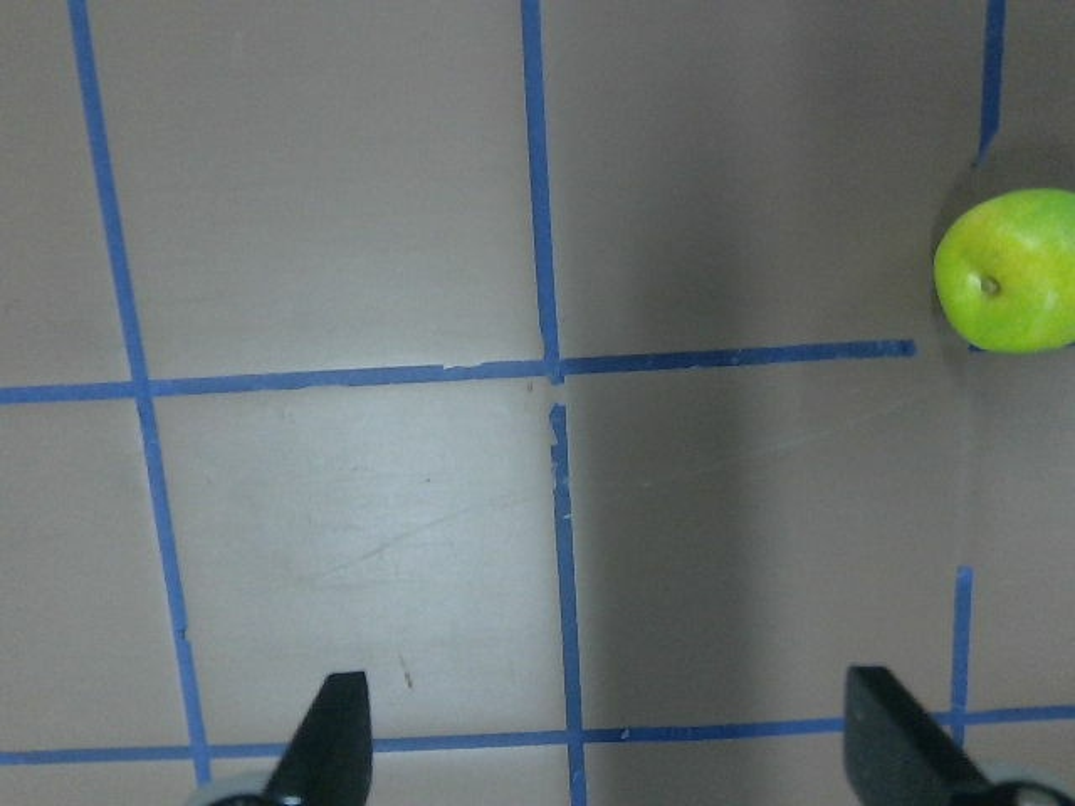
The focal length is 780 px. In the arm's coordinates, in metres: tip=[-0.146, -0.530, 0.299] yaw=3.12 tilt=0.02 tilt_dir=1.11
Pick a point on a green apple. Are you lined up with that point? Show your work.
Green apple: at (1005, 256)
Spot straight below the gripper: (571, 436)
Error right in the picture ≈ 0.214 m
Error up in the picture ≈ 0.096 m
Picture right, in the arm's axes = (cos(yaw), sin(yaw)) = (cos(3.12), sin(3.12)) = (-1.000, 0.022)
Picture up, in the arm's axes = (-sin(yaw), cos(yaw)) = (-0.022, -1.000)
Move = error right * picture right + error up * picture up = 0.214 * (-1.000, 0.022) + 0.096 * (-0.022, -1.000) = (-0.216, -0.091) m
New position = tip + move = (-0.146, -0.530) + (-0.216, -0.091) = (-0.362, -0.621) m
Distance to move = sqrt((-0.216)^2 + (-0.091)^2) = 0.234 m
Lined up (within 0.02 m)? 0.234 >= 0.02, so no
